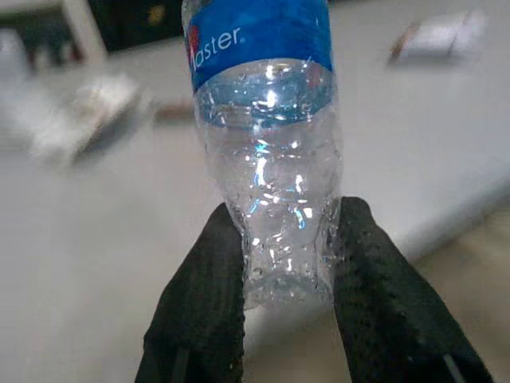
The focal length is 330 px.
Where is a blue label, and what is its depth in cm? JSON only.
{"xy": [231, 33], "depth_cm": 8.9}
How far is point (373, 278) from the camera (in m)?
0.063
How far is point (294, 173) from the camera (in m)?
0.089
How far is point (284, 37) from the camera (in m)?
0.088
